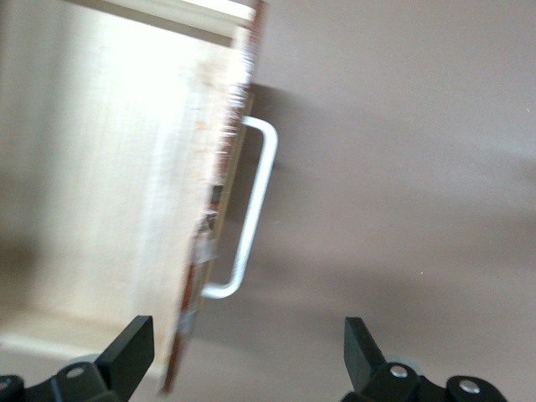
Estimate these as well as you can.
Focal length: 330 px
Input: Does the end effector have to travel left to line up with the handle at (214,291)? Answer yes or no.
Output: Yes.
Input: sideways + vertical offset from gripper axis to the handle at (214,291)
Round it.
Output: 4 cm left, 3 cm down.
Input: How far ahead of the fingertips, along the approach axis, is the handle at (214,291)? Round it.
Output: Around 13 cm.
